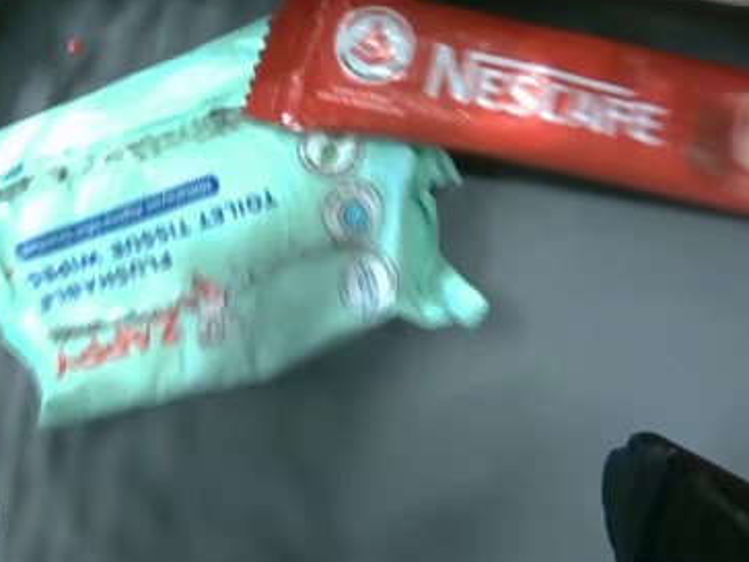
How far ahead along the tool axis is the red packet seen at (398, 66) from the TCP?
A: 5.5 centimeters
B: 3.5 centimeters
A
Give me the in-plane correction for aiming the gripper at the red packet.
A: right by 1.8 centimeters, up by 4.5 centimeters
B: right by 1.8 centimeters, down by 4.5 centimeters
A
